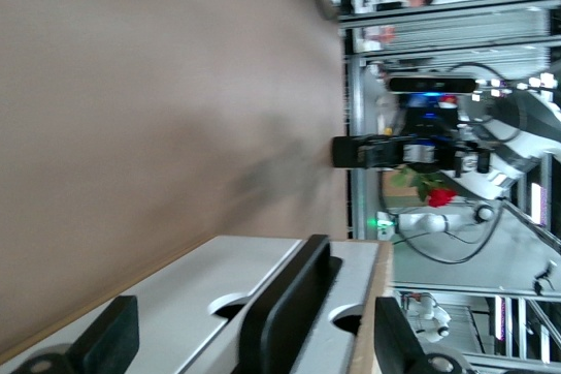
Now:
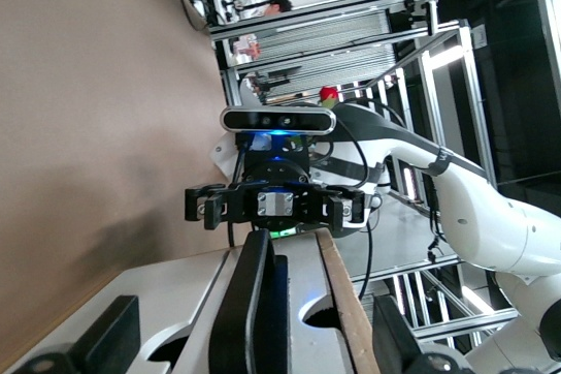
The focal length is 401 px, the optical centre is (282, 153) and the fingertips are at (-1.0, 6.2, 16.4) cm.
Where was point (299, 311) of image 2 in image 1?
[332, 311]
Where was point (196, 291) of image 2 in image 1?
[261, 271]
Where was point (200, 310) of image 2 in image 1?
[260, 287]
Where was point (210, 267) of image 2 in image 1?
[281, 252]
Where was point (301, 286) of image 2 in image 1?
[343, 290]
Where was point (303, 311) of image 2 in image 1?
[335, 312]
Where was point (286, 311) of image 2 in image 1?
[319, 307]
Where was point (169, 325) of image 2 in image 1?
[233, 292]
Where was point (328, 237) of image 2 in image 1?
[388, 251]
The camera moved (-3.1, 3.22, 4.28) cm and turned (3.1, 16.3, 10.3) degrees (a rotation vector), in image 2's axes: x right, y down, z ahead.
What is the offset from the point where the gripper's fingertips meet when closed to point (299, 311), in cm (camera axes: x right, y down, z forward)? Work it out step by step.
In image 1: (332, 311)
Lens distortion: small
Corrected for the turn = (332, 311) rotated by (-3.1, -16.3, -10.3) degrees = (248, 334)
Parallax in x = 248 - 299 = -51 px
Pixels from centre = 248 - 282 = -34 px
Depth = (focal length * move right - pixels from centre * move ahead) / parallax = (401 * (-3.1) - (-34) * 4.28) / (-51) = (-1243.1 - (-145.52)) / (-51) = -1097.58 / (-51) = 21.5 cm
Right of the camera = (x - centre x) * depth / focal length = (299 - 282) * 21.5 / 401 = 0.9 cm
Down from the camera = (y - centre y) * depth / focal length = (311 - 153) * 21.5 / 401 = 8.5 cm
Offset = (right, down, depth) - fingertips = (0.9, 8.5, 21.5) - (-1.0, 6.2, 16.4) = (1.9, 2.3, 5.1) cm
Between the fingers? no
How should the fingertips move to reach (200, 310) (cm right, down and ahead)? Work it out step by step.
In image 1: (260, 287)
Lens distortion: small
Corrected for the turn = (260, 287) rotated by (-3.1, -16.3, -10.3) degrees = (168, 332)
Parallax in x = 168 - 200 = -32 px
Pixels from centre = 168 - 282 = -114 px
Depth = (focal length * move right - pixels from centre * move ahead) / parallax = (401 * (-3.1) - (-114) * 4.28) / (-32) = (-1243.1 - (-487.92)) / (-32) = -755.18 / (-32) = 23.6 cm
Right of the camera = (x - centre x) * depth / focal length = (200 - 282) * 23.6 / 401 = -4.8 cm
Down from the camera = (y - centre y) * depth / focal length = (310 - 153) * 23.6 / 401 = 9.2 cm
Offset = (right, down, depth) - fingertips = (-4.8, 9.2, 23.6) - (-1.0, 6.2, 16.4) = (-3.8, 3.0, 7.2) cm
Between the fingers? no
